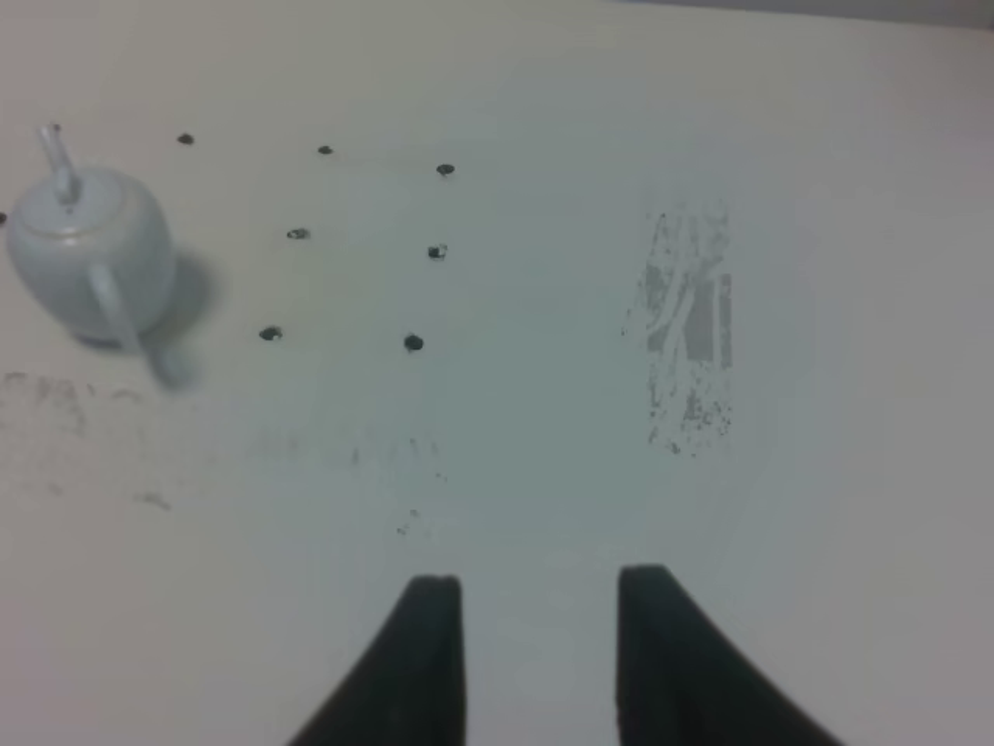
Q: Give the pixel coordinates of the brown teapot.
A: Not visible
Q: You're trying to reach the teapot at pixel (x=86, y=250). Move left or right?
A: Left
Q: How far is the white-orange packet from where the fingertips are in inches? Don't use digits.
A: No white-orange packet in this image
